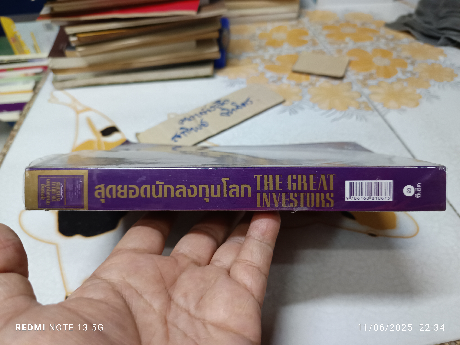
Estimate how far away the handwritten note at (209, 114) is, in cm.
36.2
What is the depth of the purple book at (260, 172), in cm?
23.2
